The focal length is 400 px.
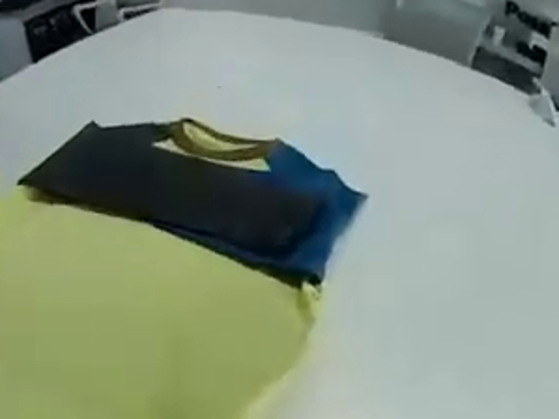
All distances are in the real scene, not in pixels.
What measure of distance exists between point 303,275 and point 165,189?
167mm

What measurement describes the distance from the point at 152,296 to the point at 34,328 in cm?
9.4

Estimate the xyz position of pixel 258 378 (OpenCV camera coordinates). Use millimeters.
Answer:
(-11, 108, 236)

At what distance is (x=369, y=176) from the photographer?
45.2 centimetres

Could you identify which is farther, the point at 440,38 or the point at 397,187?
the point at 440,38

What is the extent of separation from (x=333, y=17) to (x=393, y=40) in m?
0.824

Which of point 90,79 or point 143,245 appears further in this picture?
point 90,79

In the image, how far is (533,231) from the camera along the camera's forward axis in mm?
431

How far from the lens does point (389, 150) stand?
19.96 inches

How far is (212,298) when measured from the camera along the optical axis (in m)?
0.285

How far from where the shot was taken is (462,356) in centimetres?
28.0

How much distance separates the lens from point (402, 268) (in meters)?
0.345

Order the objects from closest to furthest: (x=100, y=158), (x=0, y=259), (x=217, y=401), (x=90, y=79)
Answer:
1. (x=217, y=401)
2. (x=0, y=259)
3. (x=100, y=158)
4. (x=90, y=79)

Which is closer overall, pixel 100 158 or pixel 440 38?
pixel 100 158

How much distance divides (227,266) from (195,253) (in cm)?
3.0

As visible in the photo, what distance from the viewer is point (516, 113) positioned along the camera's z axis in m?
0.775

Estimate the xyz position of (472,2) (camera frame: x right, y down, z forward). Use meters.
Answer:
(0.955, -1.032, 1.559)

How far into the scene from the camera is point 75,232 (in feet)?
1.068

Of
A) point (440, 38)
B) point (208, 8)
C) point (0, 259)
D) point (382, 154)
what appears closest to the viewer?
point (0, 259)

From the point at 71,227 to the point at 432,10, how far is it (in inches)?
75.94

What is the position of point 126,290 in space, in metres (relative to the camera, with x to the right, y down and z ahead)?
(-0.117, 0.061, 0.281)

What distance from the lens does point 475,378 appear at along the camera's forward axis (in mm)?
265

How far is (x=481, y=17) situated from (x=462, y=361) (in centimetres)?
182.7
